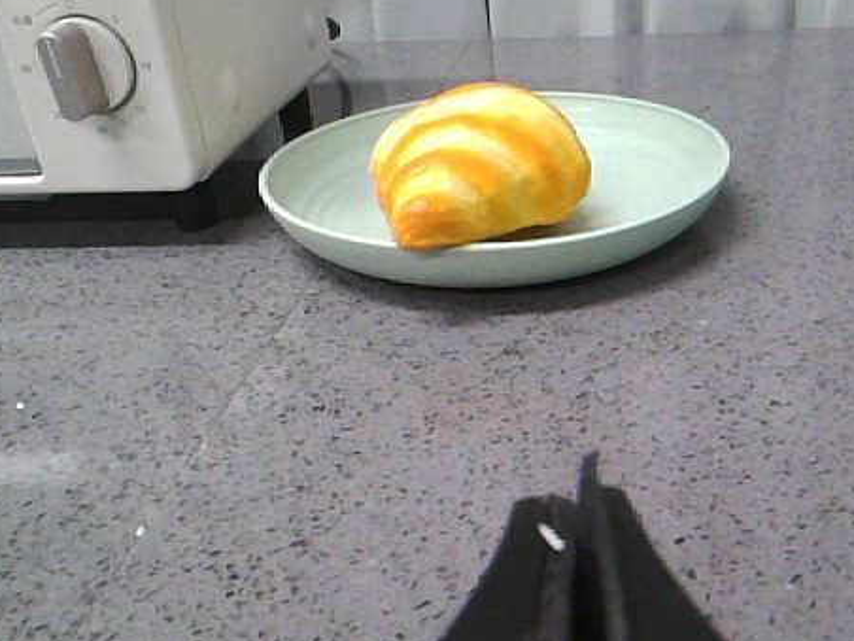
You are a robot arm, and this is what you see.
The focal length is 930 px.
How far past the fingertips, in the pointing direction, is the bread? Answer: approx. 214 millimetres
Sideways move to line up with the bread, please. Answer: 31 millimetres left
